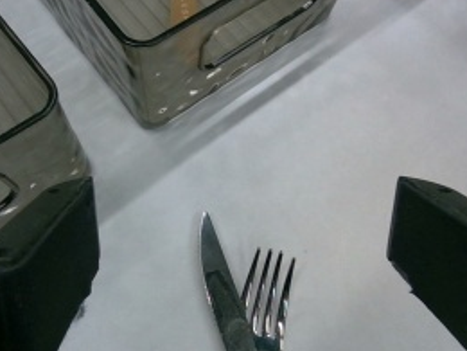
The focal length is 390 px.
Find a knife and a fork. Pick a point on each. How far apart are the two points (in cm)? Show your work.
Knife: pixel (236, 332), depth ~ 18.4 cm
Fork: pixel (268, 326), depth ~ 18.9 cm
Offset in the image plane ~ 1.6 cm
Depth offset = 18.9 - 18.4 = 0.5 cm
Distance = sqrt(offset in the image plane**2 + depth offset**2) = sqrt(1.6**2 + 0.5**2) = 1.7 cm
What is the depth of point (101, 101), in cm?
22.5
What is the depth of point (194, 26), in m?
0.157
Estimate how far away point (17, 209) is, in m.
0.179
